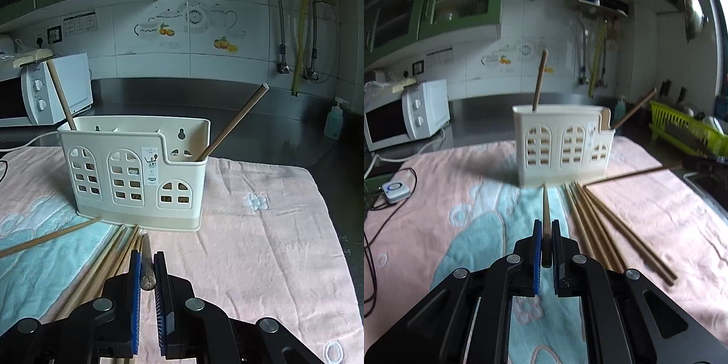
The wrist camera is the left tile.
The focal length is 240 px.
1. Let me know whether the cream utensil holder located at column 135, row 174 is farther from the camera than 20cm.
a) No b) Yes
b)
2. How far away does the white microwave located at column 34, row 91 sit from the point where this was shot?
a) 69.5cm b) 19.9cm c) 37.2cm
a)
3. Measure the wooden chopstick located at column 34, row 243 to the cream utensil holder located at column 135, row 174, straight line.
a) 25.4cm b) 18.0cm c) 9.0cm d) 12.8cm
b)
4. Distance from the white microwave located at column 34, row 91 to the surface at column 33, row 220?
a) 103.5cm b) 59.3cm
b)
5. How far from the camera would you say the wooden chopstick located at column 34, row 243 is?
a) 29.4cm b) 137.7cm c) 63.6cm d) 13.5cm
a)
